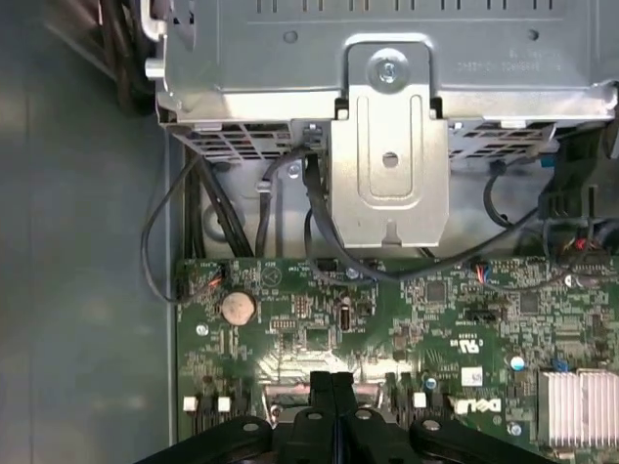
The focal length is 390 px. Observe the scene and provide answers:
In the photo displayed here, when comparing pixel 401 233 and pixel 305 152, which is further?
pixel 305 152

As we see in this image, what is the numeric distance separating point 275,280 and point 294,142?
0.09 meters

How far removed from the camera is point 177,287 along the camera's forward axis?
23.3 centimetres

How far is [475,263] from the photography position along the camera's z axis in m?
0.23

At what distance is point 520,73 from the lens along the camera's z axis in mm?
160

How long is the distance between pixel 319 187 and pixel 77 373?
0.391ft

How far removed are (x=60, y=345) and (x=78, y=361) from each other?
15mm

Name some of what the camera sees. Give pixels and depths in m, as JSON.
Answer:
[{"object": "metal drive cage", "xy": [388, 145], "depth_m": 0.160}, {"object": "heat sink", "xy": [579, 408], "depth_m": 0.230}]

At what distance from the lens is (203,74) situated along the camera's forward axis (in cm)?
16.1

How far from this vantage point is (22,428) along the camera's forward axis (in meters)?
0.11

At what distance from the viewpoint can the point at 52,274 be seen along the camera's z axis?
0.12 m

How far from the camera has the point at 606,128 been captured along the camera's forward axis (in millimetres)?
166

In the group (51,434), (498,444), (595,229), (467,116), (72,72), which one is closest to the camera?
(498,444)

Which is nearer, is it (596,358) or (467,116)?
(467,116)

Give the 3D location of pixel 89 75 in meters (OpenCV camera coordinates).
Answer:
(-0.087, -0.062, 0.153)

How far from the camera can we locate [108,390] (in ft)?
0.54

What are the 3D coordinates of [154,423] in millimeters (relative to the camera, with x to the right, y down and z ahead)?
(-87, 107, 214)

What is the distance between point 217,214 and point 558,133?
195 mm
